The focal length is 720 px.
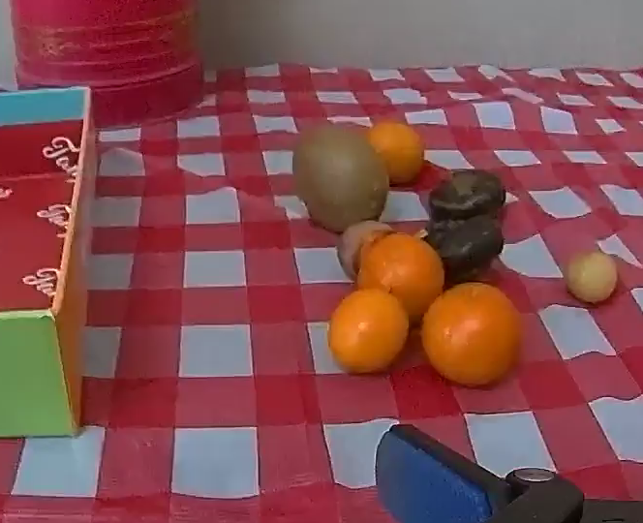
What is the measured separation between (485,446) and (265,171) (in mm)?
247

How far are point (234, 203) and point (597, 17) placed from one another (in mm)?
488

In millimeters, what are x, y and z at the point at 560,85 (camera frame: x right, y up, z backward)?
(229, 159, -638)

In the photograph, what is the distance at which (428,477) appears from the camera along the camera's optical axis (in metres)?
0.12

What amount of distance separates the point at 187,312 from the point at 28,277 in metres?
0.09

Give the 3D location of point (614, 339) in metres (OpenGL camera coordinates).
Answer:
(0.141, -0.036, -0.324)

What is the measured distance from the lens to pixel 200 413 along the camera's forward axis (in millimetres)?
270

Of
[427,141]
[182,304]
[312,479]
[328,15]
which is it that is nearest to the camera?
[312,479]

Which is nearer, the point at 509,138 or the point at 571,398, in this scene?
the point at 571,398

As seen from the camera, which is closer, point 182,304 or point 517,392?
point 517,392

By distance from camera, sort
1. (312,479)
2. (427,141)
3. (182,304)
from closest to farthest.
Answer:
(312,479), (182,304), (427,141)

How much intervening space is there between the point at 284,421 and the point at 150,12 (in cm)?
33.6

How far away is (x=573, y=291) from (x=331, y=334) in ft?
0.44

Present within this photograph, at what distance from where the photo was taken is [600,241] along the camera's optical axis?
0.40 m

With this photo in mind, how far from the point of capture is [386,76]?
0.63 m

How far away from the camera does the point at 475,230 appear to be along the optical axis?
339 millimetres

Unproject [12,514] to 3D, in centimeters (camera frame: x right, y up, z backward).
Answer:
(-10.0, -8.7, -21.6)

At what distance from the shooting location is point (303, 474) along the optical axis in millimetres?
247

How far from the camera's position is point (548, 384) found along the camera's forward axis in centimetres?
29.7

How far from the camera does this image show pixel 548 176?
0.47 m

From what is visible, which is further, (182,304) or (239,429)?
(182,304)

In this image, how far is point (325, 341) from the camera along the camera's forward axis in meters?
0.31

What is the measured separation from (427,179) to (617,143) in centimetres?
19.0
